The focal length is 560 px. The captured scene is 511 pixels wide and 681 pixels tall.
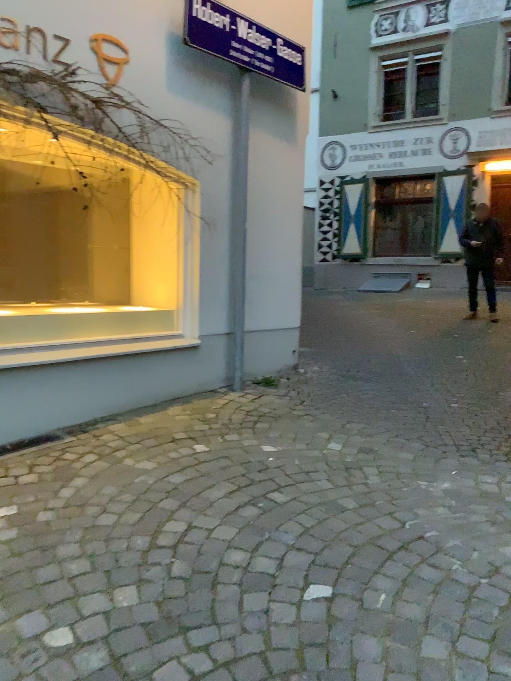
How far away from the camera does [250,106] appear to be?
4375 millimetres

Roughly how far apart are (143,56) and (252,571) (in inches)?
122

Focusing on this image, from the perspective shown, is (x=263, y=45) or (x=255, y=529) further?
(x=263, y=45)

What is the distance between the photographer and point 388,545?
2.22 m

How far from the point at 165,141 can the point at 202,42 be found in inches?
29.3

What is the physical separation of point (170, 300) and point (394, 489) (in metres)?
2.33

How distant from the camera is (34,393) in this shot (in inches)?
127

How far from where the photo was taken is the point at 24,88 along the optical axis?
9.85 ft

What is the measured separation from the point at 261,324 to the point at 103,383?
1.57m

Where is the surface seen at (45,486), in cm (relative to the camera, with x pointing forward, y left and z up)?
(257, 95, -70)

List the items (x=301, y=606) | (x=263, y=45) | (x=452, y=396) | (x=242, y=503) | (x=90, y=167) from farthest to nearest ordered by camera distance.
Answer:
1. (x=452, y=396)
2. (x=263, y=45)
3. (x=90, y=167)
4. (x=242, y=503)
5. (x=301, y=606)

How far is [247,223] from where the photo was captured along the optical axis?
447 cm

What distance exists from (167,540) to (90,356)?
1.61m

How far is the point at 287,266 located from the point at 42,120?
8.05 feet

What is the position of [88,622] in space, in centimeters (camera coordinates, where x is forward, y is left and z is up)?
(175, 52, -90)

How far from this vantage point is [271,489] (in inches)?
105

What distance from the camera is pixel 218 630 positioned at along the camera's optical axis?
174 cm

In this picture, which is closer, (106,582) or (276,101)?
(106,582)

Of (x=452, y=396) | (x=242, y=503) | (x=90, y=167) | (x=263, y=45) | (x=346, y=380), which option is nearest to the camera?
(x=242, y=503)

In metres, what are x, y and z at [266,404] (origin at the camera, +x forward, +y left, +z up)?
(3.99, -0.08, -0.50)

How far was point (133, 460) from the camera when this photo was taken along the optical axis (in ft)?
9.59

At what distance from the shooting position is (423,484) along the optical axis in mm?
2822
